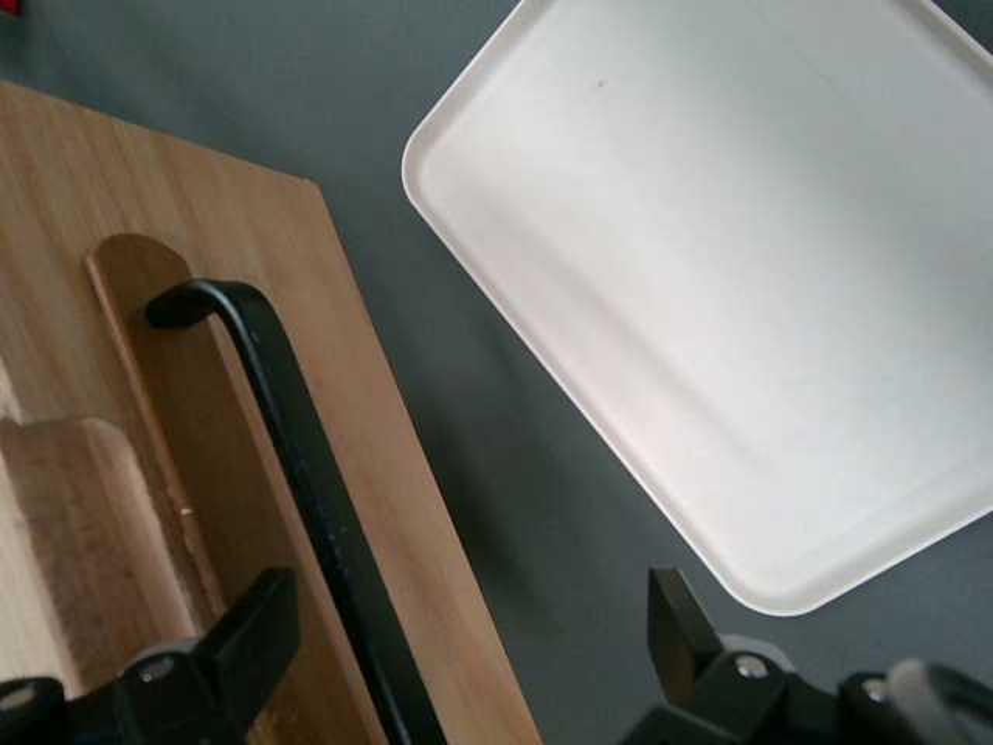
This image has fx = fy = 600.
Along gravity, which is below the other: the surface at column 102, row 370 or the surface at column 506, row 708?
The surface at column 506, row 708
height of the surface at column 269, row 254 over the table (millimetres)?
Roughly 204 millimeters
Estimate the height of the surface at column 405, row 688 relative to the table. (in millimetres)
Roughly 263 millimeters
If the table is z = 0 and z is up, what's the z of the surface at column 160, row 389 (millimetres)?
Roughly 268 millimeters
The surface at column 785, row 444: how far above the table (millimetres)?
Roughly 0 millimeters
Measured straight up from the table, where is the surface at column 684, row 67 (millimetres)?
Roughly 0 millimeters
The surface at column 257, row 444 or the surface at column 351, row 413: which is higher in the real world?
The surface at column 257, row 444
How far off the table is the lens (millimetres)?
Roughly 370 millimeters
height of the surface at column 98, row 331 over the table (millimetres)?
Roughly 276 millimeters
